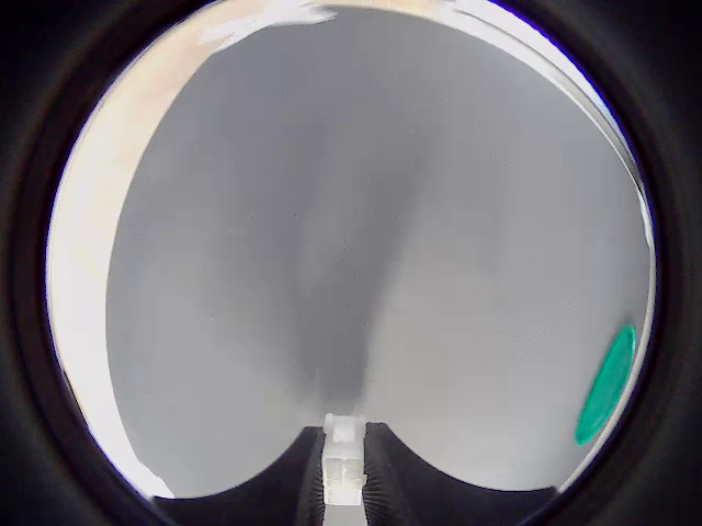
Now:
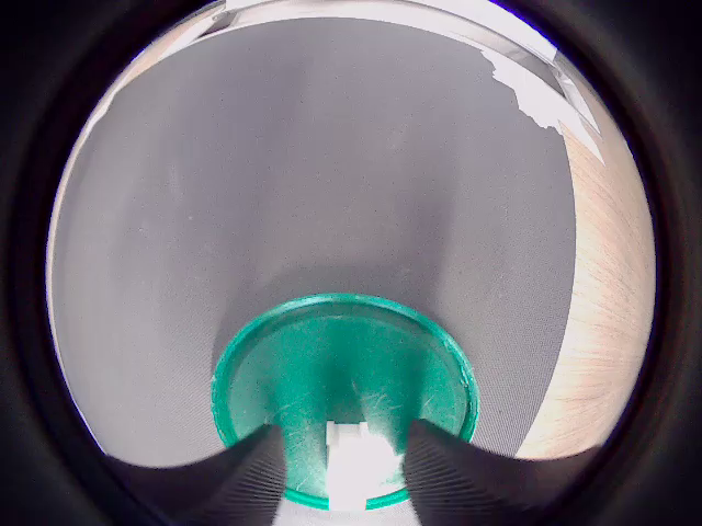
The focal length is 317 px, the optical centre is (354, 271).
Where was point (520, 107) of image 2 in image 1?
[644, 232]
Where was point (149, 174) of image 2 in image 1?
[579, 234]
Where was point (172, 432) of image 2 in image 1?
[539, 445]
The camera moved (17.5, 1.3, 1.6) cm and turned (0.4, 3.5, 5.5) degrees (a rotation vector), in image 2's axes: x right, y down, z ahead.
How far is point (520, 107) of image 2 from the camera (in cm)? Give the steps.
In image 1: (644, 232)
Lens distortion: too large to triangulate
Estimated depth ≈ 9.1 cm
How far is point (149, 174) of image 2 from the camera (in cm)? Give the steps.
In image 1: (579, 234)
Lens distortion: too large to triangulate
Estimated depth ≈ 8.7 cm
